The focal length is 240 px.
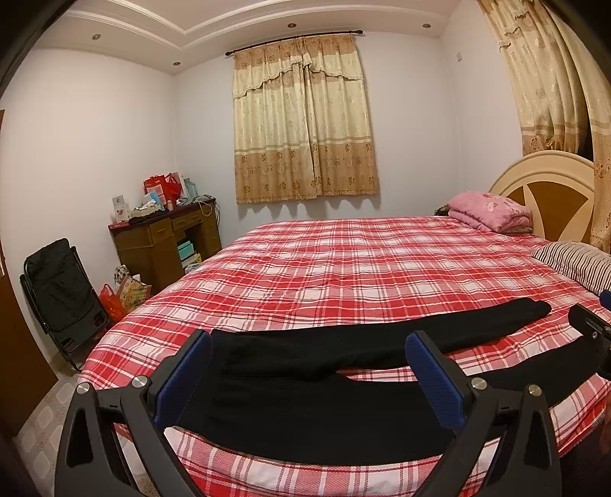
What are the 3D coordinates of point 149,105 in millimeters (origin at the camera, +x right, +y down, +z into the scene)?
(-1863, -1859, 1811)

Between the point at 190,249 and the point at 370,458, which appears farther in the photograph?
the point at 190,249

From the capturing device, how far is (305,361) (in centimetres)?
37.5

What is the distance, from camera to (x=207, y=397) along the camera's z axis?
318mm

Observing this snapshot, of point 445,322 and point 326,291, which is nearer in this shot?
point 445,322

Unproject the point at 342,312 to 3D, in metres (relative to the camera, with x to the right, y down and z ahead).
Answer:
(0.083, 0.117, 0.548)

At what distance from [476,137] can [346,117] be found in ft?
4.281

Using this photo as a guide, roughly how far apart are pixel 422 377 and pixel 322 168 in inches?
93.29

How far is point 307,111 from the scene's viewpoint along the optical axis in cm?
202.3

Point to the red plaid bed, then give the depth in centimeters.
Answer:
(344,268), 80.1 centimeters

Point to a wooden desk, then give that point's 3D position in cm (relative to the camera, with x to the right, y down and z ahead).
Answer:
[168,237], at (-120.4, -22.8, 177.8)

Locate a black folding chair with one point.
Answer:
[57, 294]

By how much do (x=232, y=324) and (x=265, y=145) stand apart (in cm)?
220.6

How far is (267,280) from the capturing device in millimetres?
759

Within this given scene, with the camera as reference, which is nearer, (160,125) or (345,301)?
(345,301)

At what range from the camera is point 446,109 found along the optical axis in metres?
1.767

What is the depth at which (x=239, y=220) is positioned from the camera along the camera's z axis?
2.624 meters

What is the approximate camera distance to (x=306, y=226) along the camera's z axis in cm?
147.1

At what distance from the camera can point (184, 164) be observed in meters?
2.461

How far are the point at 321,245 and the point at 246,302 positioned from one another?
0.530 metres
